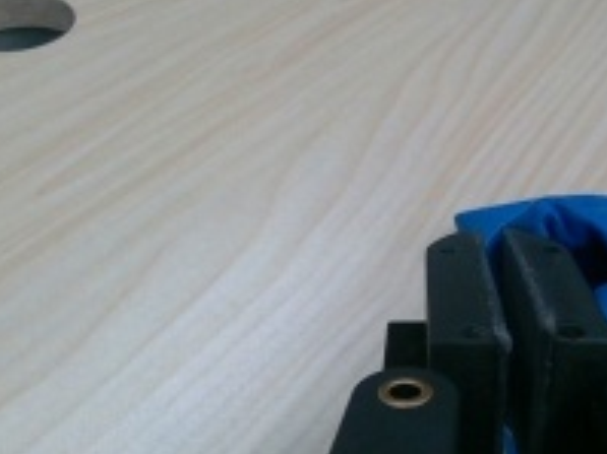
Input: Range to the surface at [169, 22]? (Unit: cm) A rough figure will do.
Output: roughly 32 cm
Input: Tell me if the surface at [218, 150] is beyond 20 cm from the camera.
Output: yes
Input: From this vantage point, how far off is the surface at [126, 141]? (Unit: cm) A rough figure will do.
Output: roughly 26 cm
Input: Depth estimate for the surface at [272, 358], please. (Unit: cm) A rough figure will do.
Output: roughly 20 cm
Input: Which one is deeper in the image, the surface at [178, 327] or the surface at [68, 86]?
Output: the surface at [68, 86]
